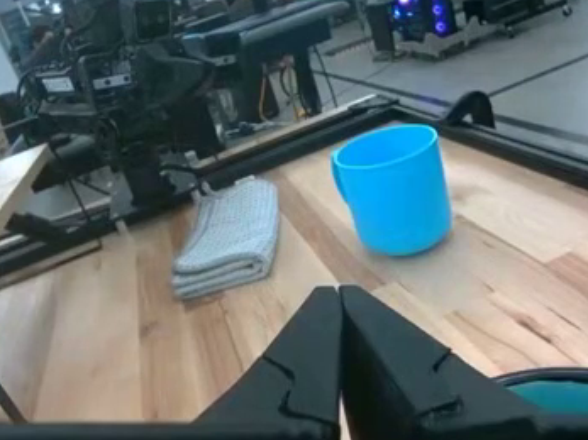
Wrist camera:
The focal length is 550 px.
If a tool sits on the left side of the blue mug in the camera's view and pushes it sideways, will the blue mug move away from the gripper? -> yes
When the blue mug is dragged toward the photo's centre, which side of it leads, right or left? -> left
